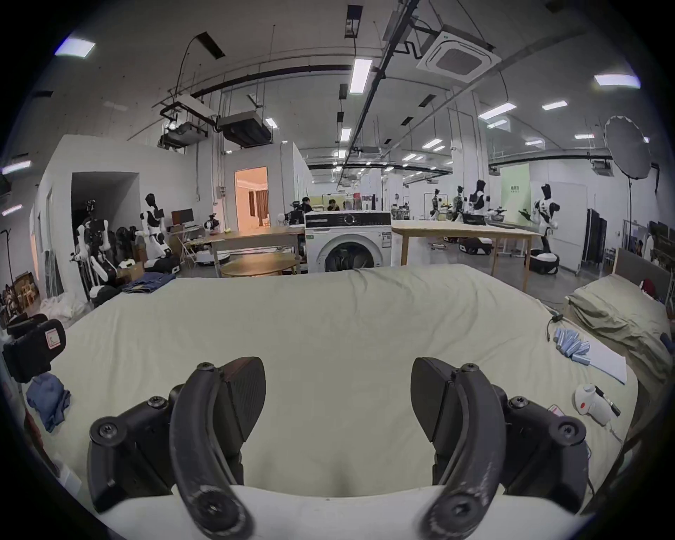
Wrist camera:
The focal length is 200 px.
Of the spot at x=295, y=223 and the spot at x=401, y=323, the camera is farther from the spot at x=295, y=223.
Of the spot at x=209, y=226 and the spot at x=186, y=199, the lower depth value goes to the spot at x=209, y=226.
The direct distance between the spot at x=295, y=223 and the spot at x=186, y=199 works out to 4.54 meters.
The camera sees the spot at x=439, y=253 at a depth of 3.82 meters.
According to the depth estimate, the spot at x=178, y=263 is 2.95 meters from the camera.
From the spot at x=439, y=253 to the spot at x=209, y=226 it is 4.58 meters.
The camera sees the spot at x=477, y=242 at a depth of 3.42 meters.
